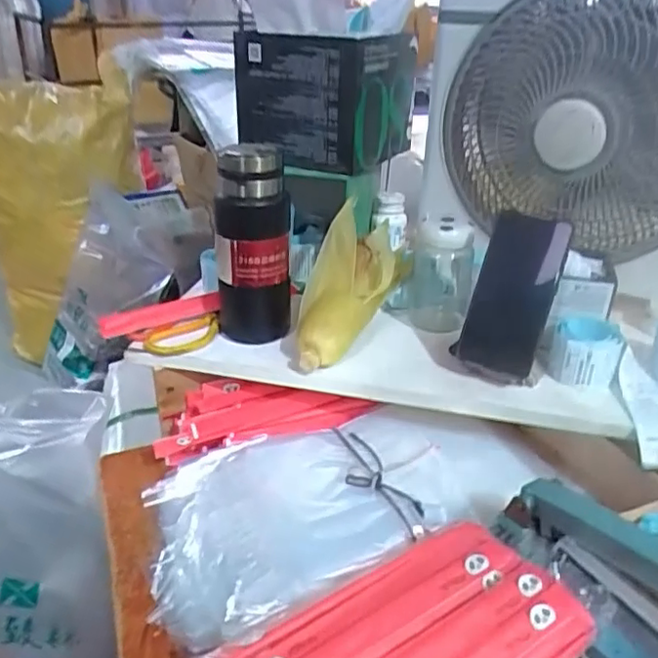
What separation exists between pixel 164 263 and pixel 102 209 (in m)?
0.246

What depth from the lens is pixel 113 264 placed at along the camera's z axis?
1.439m

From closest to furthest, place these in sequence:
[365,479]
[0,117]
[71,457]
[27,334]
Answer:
[365,479]
[71,457]
[0,117]
[27,334]

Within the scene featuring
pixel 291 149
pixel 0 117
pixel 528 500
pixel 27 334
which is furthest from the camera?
pixel 27 334

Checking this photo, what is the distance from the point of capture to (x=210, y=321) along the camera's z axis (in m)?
0.742

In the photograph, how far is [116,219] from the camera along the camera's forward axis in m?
1.514

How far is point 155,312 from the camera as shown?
711mm

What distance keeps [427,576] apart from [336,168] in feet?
1.562

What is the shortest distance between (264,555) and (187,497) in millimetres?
127

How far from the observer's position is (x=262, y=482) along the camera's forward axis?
0.623m

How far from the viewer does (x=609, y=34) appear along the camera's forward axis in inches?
26.41

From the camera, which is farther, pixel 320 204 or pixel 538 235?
pixel 320 204

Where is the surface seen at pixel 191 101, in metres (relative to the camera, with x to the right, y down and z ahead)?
(-0.311, -0.516, 1.407)

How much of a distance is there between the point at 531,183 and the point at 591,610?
54.5 centimetres

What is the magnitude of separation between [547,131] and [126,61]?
1.175 meters

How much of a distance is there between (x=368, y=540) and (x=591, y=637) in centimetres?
19.0

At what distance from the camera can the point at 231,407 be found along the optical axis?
71.0cm

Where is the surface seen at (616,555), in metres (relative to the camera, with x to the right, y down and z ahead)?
(0.212, 0.168, 0.459)

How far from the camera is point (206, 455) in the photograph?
667mm

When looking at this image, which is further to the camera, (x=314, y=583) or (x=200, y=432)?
(x=200, y=432)

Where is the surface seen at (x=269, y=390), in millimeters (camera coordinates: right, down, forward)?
(-67, 70, 707)

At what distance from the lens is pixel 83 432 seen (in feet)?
2.193

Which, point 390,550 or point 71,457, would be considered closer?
point 390,550
